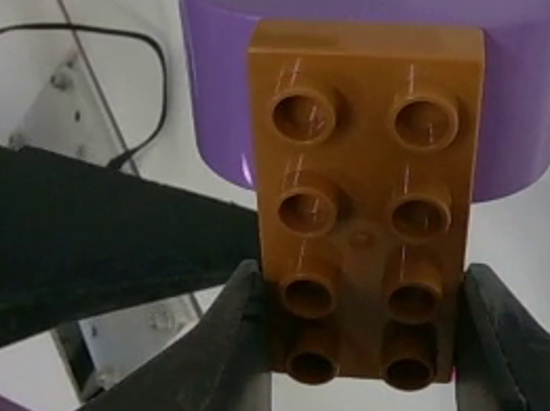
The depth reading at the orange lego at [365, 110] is eleven centimetres.
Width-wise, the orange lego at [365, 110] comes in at three centimetres.
